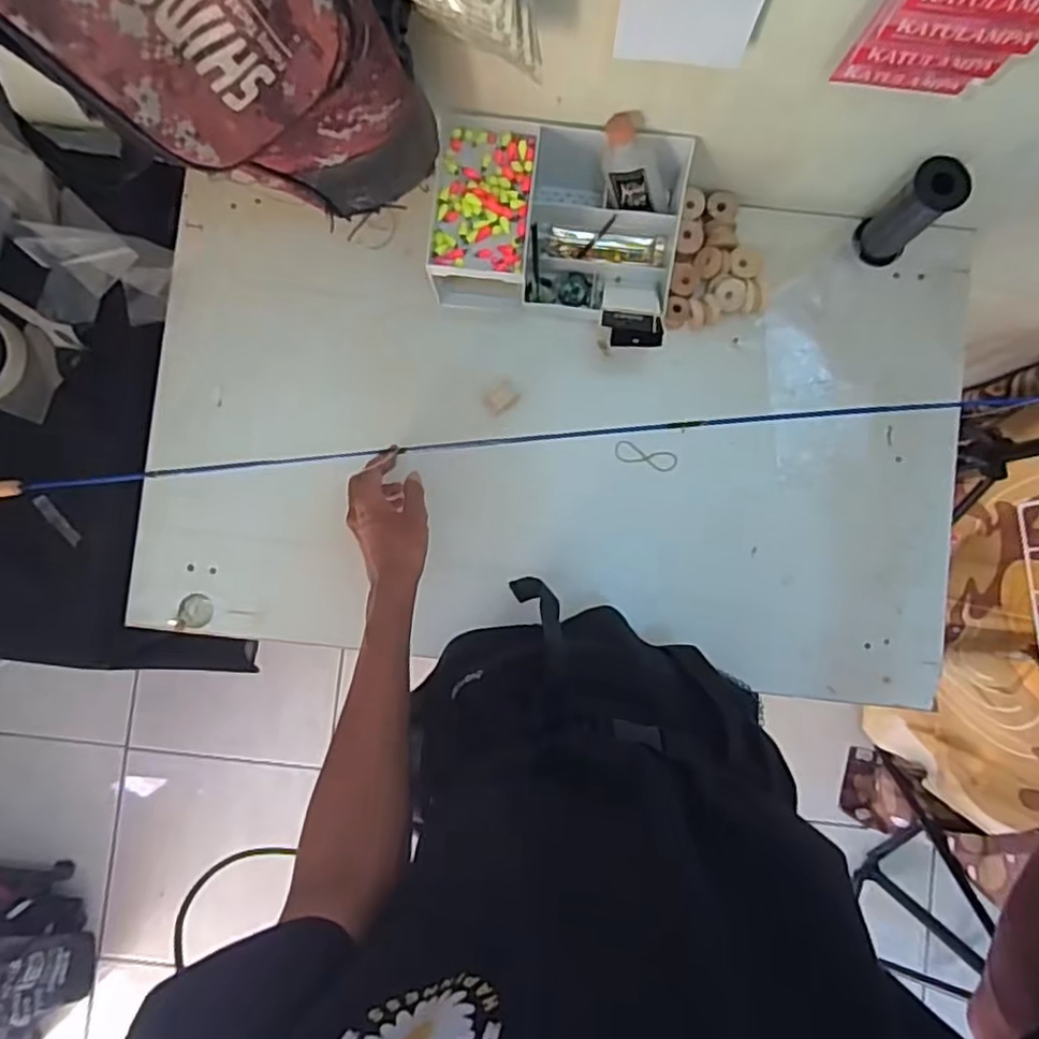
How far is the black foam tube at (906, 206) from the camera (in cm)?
67.7
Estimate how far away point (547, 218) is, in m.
0.63
